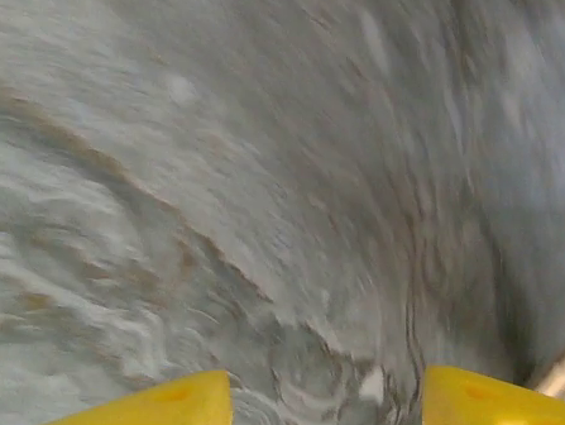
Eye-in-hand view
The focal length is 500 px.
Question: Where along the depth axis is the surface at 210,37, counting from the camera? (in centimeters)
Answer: 18.8

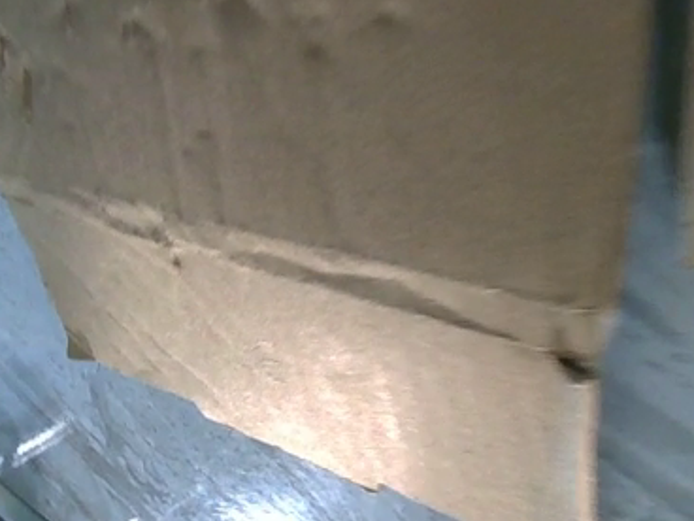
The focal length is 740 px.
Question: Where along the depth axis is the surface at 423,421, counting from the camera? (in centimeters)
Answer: 12.7

